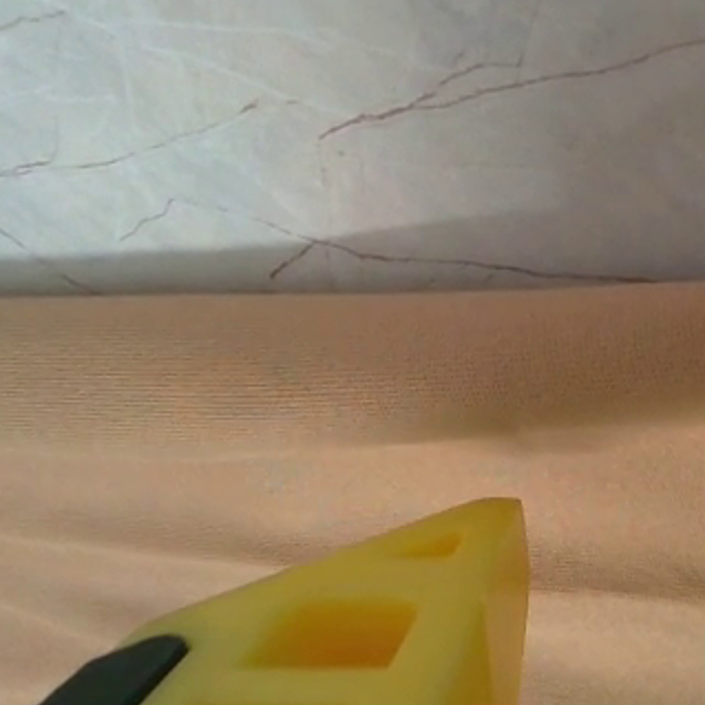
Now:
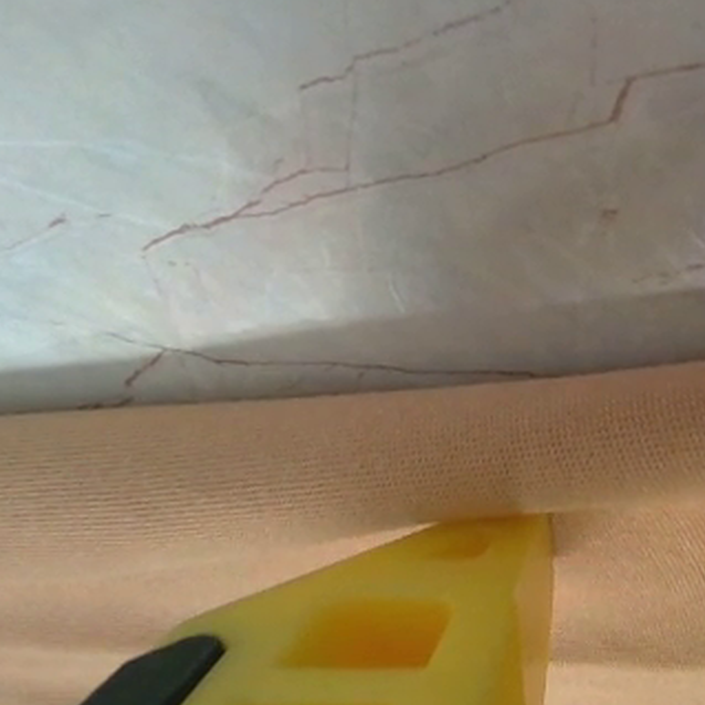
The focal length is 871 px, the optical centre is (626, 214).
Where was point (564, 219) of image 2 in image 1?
out of view
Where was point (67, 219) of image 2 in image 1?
[258, 105]
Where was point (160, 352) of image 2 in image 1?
[309, 244]
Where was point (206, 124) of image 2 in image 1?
[403, 17]
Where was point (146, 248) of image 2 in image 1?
[322, 137]
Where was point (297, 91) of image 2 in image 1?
out of view
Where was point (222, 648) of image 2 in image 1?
on the gripper
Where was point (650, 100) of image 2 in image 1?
out of view
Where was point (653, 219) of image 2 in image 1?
out of view
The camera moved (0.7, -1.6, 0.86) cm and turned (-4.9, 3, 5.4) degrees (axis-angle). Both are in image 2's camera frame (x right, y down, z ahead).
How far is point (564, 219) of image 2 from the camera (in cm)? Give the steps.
Same point in image 1: out of view, so can't triangulate
Estimated depth ≈ 7.0 cm
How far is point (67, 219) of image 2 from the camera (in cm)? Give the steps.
Same point in image 1: (258, 105)
Lens distortion: small
With the camera's turn undone = (258, 105) rotated by (4.9, -3, -5.4) degrees = (185, 64)
Shift in y = 64 − 219 = -155 px
Pixels from centre = 64 − 214 = -150 px
Depth = (focal length × move down − pixels from centre × move ahead) ÷ shift = (871 × (-1.6) − (-150) × 0.86) ÷ (-155) = (-1393.6 − (-129)) ÷ (-155) = -1264.6 ÷ (-155) = 8.2 cm
